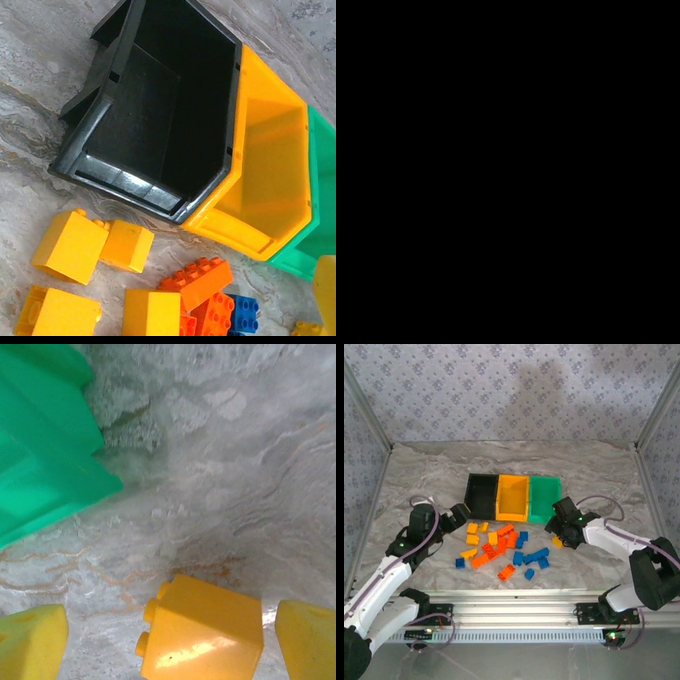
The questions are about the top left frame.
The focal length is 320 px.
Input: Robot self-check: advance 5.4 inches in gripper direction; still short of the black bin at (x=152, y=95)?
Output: yes
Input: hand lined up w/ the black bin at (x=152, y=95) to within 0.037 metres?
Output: yes
